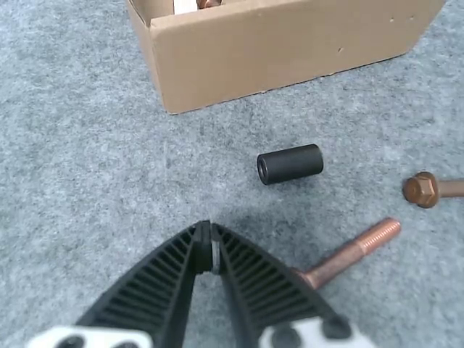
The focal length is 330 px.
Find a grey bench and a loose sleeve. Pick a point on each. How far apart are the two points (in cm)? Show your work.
Grey bench: at (87, 145), depth ~ 19.9 cm
Loose sleeve: at (291, 164), depth ~ 18.2 cm
Offset in the image plane ~ 12.1 cm
Depth offset = 19.9 - 18.2 = 1.7 cm
Total distance = sqrt(offset in the image plane**2 + depth offset**2) = sqrt(12.1**2 + 1.7**2) = 12.2 cm
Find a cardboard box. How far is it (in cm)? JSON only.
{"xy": [291, 43], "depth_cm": 19.1}
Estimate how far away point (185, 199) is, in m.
0.187
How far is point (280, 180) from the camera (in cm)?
18.4
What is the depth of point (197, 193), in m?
0.189
